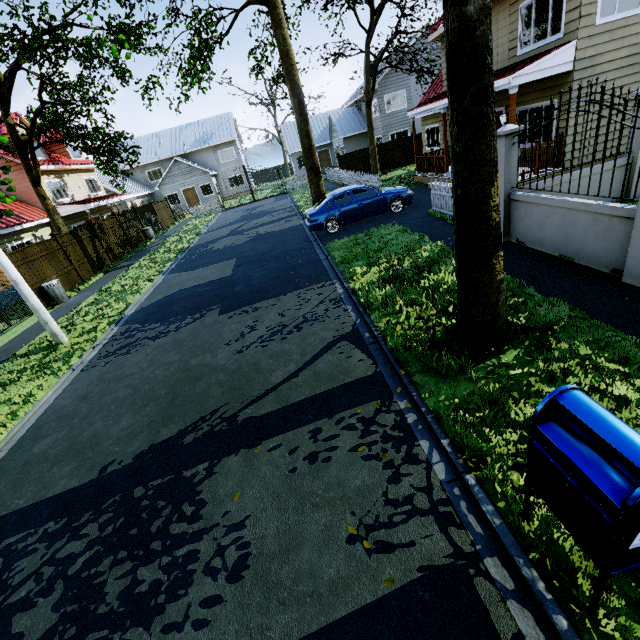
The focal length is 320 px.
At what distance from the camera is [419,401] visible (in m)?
4.22

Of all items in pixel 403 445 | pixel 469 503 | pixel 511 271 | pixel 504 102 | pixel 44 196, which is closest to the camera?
pixel 469 503

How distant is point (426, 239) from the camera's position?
9.17 metres

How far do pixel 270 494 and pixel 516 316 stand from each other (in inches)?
179

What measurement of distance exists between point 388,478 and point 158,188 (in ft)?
137

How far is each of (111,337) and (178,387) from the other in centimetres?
471

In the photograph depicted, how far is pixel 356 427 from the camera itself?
414 centimetres

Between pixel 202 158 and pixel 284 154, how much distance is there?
15650 mm

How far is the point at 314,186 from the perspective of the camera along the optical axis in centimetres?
1923

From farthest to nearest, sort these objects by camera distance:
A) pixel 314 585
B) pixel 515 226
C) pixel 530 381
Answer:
pixel 515 226 > pixel 530 381 > pixel 314 585

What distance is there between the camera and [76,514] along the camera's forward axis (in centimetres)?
402

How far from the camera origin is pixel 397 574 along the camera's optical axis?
2.68 m

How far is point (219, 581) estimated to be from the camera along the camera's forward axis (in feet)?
9.70

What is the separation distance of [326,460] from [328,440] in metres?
0.29

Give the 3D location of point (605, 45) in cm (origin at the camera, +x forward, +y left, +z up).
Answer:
(948, -846, 814)

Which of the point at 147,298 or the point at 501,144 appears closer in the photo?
the point at 501,144

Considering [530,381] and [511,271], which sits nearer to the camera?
[530,381]

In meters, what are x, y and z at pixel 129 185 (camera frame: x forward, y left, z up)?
(35.81, 21.32, 15.05)

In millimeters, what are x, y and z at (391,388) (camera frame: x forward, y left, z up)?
(4641, -1037, -993)

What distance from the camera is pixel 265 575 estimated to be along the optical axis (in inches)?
115

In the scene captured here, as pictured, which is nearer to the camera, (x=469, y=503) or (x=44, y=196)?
(x=469, y=503)

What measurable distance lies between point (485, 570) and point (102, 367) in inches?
323

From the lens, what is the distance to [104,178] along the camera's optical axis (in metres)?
33.4
